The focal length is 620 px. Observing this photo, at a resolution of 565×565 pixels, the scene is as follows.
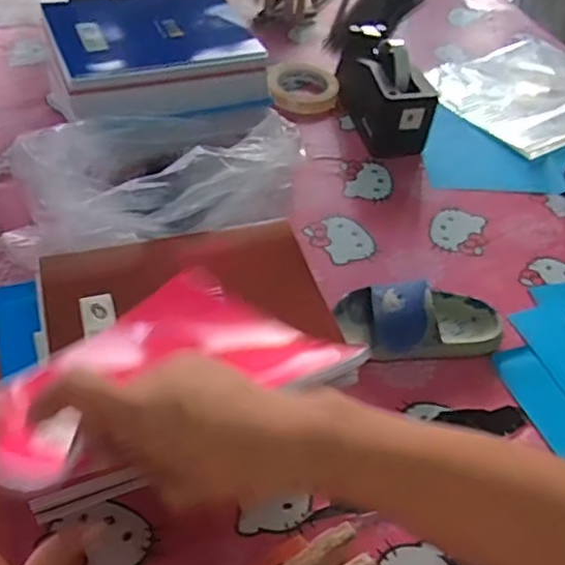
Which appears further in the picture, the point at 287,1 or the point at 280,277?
the point at 287,1

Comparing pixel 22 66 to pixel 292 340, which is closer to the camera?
pixel 292 340

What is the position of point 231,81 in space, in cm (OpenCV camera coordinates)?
(-6.4, -25.2, 79.3)

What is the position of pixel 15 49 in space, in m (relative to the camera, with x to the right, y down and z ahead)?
(-0.421, -0.366, 0.990)

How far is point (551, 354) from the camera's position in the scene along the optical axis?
66.2 cm

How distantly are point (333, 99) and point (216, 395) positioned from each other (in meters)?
0.763

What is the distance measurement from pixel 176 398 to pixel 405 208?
1.958 feet

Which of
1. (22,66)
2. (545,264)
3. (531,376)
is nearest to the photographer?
(531,376)

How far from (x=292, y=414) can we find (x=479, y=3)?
1275 mm

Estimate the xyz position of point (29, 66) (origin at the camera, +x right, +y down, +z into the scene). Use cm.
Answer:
(-38.9, -33.1, 96.8)

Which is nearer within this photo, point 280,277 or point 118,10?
point 280,277

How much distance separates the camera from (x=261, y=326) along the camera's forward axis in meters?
0.545

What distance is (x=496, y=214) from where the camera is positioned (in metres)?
0.814

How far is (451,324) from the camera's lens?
668 mm

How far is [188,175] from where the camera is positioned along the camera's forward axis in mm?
662

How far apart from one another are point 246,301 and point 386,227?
29.2 centimetres

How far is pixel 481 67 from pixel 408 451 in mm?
983

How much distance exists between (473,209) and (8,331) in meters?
0.578

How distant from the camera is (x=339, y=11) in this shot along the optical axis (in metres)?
1.175

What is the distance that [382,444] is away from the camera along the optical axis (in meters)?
0.285

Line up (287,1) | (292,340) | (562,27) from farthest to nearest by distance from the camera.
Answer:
(562,27), (287,1), (292,340)

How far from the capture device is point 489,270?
752 mm

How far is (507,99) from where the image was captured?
109.4 centimetres
